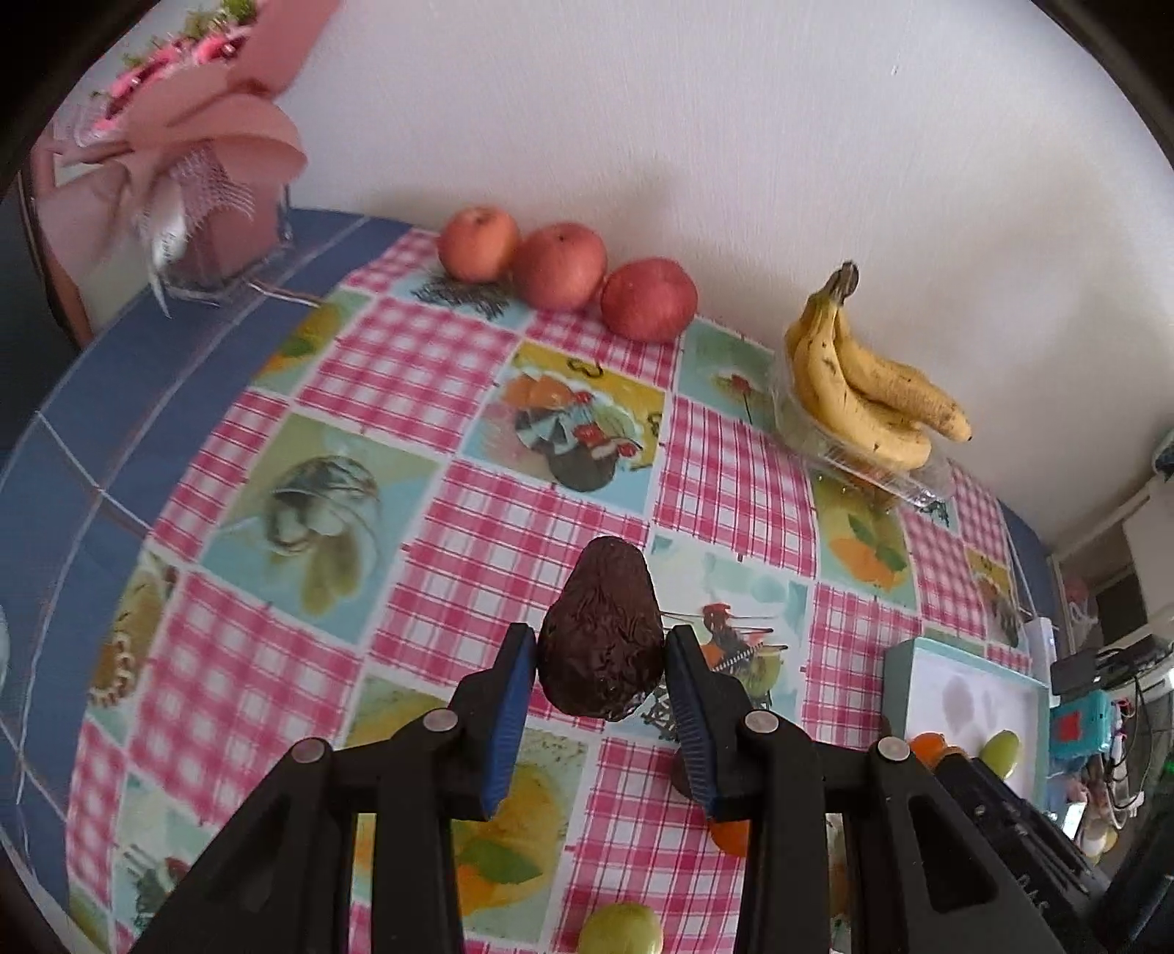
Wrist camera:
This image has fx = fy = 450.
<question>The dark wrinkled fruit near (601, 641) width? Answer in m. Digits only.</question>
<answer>0.033</answer>
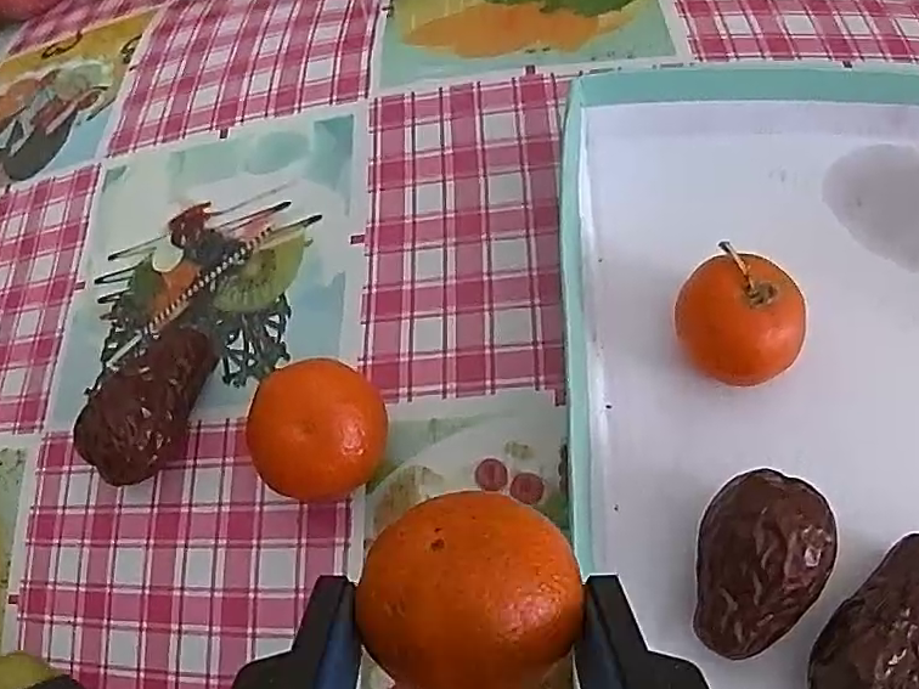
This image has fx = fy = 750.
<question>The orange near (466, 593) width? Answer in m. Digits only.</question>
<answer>0.033</answer>
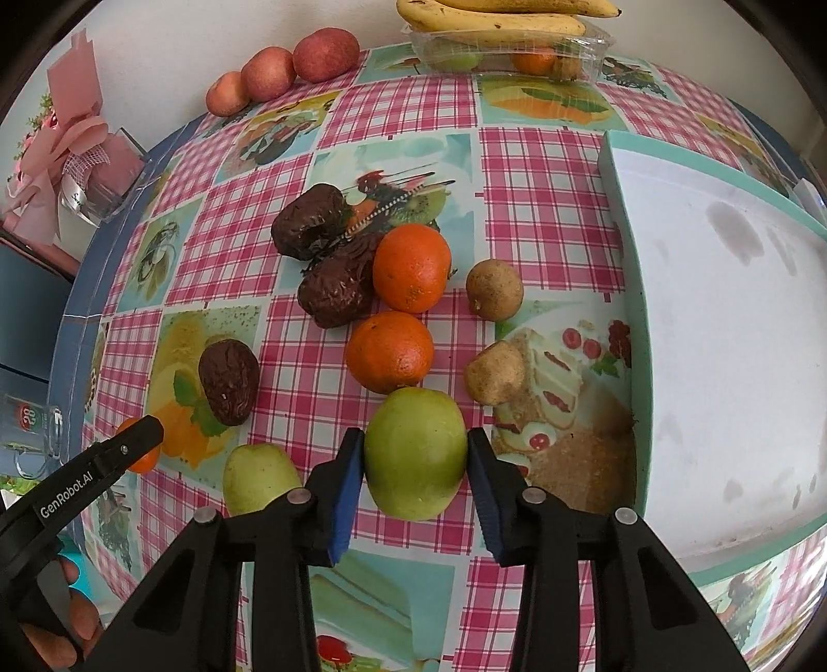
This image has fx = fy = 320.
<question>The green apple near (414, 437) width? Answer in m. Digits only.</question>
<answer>0.034</answer>
